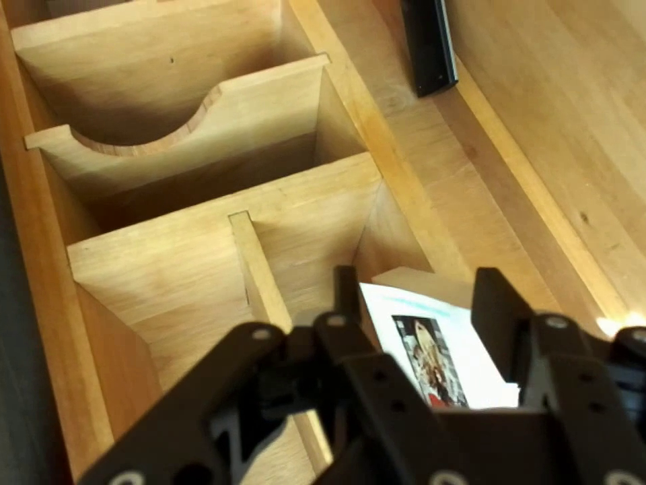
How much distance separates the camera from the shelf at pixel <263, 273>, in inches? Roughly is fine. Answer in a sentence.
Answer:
Measured from the camera, the shelf at pixel <263, 273> is 9 inches away.
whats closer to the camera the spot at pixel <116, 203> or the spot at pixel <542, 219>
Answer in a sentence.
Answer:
Between the spot at pixel <116, 203> and the spot at pixel <542, 219>, the one that comes first in depth is the spot at pixel <116, 203>.
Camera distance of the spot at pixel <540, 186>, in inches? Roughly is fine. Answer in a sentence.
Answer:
Looking through the camera, the spot at pixel <540, 186> is about 15 inches away.
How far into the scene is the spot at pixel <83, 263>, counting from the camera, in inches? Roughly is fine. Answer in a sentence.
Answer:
The scene depth at the spot at pixel <83, 263> is 9 inches.
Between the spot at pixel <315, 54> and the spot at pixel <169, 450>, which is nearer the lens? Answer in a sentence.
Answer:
In the depth comparison of the spot at pixel <169, 450> and the spot at pixel <315, 54>, the closer one is the spot at pixel <169, 450>.
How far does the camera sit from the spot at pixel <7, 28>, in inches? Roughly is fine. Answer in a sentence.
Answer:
From the lens, the spot at pixel <7, 28> is about 11 inches away.
